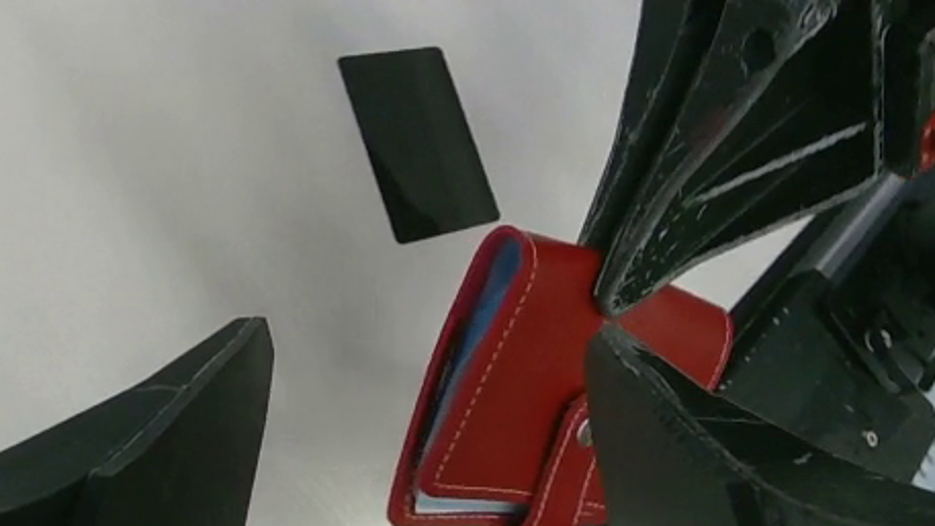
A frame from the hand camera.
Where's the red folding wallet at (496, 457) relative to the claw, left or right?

right

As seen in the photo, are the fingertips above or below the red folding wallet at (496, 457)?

above

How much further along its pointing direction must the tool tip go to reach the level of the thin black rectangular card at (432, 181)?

around 16 cm

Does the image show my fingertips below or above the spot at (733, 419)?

above

